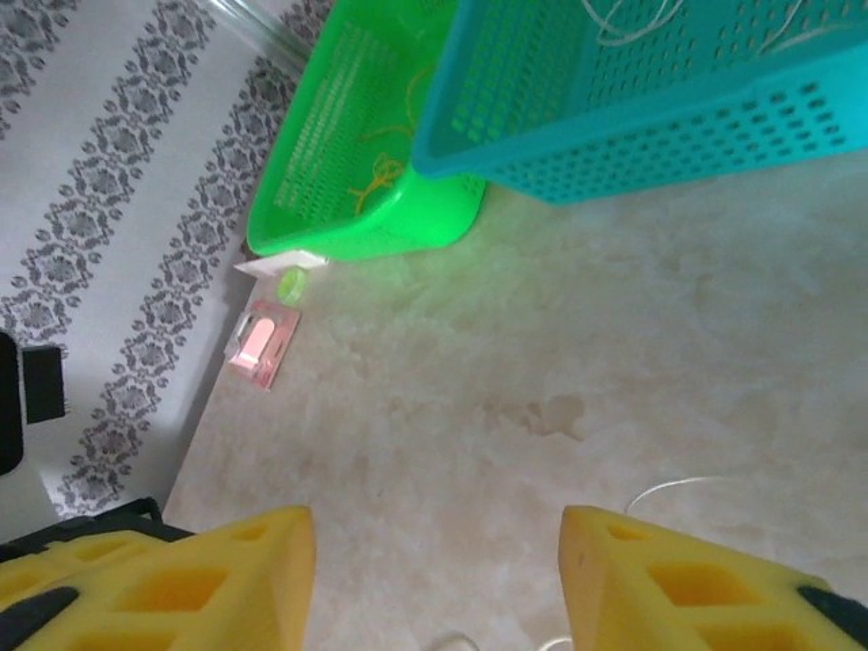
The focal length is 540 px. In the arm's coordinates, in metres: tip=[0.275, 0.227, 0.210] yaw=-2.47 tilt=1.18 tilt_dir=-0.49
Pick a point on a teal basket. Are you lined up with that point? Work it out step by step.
Teal basket: at (547, 73)
Going straight down, the gripper lands at: (772, 605)
Error right in the picture ≈ -0.030 m
Error up in the picture ≈ 0.352 m
Picture right, in the arm's axes = (cos(yaw), sin(yaw)) = (cos(-2.47), sin(-2.47)) = (-0.783, -0.622)
Picture up, in the arm's axes = (-sin(yaw), cos(yaw)) = (0.622, -0.783)
Move = error right · picture right + error up · picture up = -0.030 · (-0.783, -0.622) + 0.352 · (0.622, -0.783) = (0.242, -0.257) m
Target = tip + move = (0.275, 0.227) + (0.242, -0.257) = (0.517, -0.030) m
Length of the move = √(0.242² + (-0.257)²) = 0.353 m
Lined up (within 0.02 m)? 0.353 ≥ 0.02, so no
